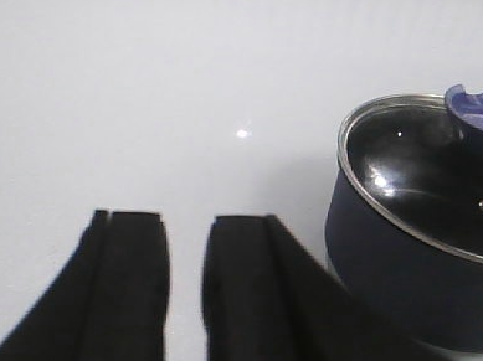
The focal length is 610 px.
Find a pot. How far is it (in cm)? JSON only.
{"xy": [460, 217], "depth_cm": 35.4}
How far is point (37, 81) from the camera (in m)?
0.617
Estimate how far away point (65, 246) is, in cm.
43.9
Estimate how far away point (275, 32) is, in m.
0.748
